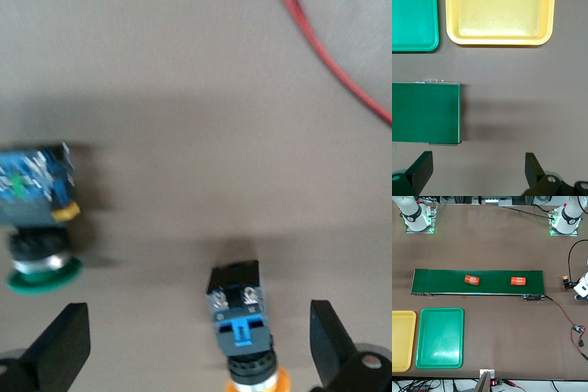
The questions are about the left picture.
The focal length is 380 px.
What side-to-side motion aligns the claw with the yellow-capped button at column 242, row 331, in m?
0.019 m right.
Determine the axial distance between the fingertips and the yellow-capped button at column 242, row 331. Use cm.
That'd be 3.7 cm.
